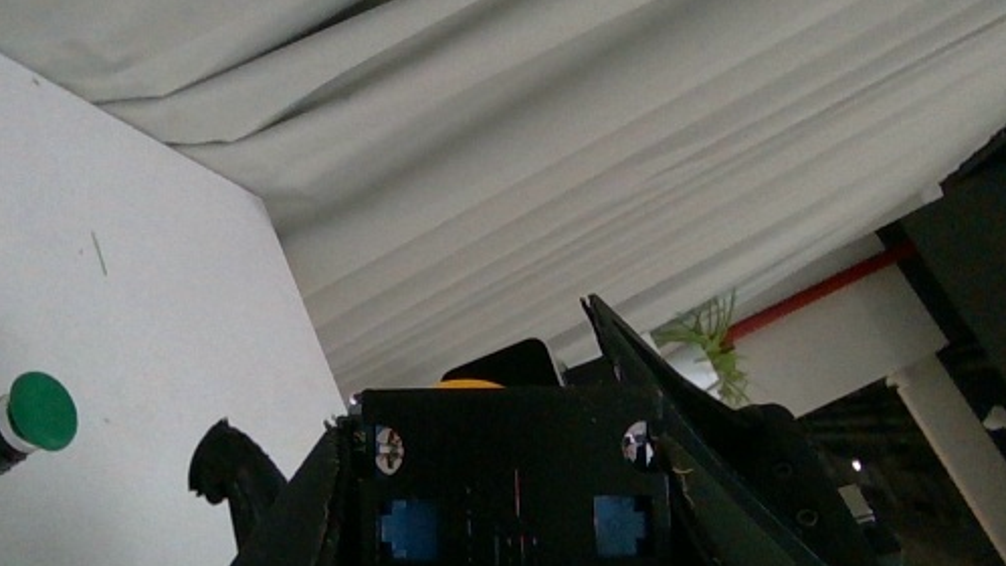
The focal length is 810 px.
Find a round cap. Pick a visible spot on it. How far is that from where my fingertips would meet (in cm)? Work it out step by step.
Where the fingertips would meet: at (488, 432), depth ≈ 10.2 cm
Round cap: at (41, 407), depth ≈ 36.4 cm
Ahead = object depth - fingertip depth = 36.4 - 10.2 = 26.2 cm
Right of the fingertips ≈ -17.9 cm
Down from the fingertips ≈ 4.4 cm
Total distance = √(ahead² + right² + down²) = √(26.2² + (-17.9)² + 4.4²) = 32.0 cm
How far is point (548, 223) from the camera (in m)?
1.235
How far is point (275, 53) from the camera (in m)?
0.710
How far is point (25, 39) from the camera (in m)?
0.591
